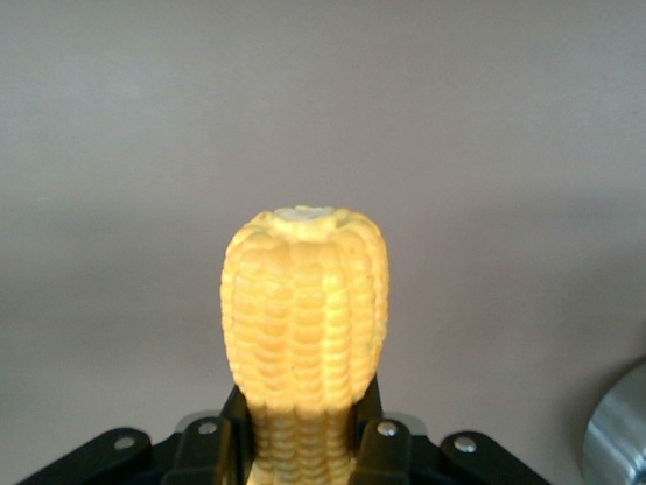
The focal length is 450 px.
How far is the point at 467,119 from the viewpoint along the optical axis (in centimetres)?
40.0

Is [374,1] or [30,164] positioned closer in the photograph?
[374,1]

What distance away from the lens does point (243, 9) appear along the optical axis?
1.296 ft

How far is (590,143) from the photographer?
39.5 cm

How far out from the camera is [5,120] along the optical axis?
439 millimetres

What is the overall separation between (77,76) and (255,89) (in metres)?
0.169

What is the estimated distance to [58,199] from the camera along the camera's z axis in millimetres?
454

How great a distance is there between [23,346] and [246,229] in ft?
1.607

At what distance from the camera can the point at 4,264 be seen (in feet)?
1.563

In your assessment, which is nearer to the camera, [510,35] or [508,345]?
[510,35]

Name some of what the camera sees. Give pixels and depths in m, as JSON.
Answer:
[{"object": "corn", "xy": [303, 310], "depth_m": 0.115}]

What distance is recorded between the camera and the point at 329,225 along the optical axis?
0.421 ft

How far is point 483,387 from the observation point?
46.2 centimetres

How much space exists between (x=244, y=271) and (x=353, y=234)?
3.2cm

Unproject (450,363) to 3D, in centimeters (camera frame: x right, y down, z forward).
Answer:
(13.1, 12.3, 45.9)

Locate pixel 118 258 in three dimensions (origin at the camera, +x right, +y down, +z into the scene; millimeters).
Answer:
(-206, 16, 463)

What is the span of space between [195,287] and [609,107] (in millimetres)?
425

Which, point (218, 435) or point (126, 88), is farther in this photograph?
point (126, 88)
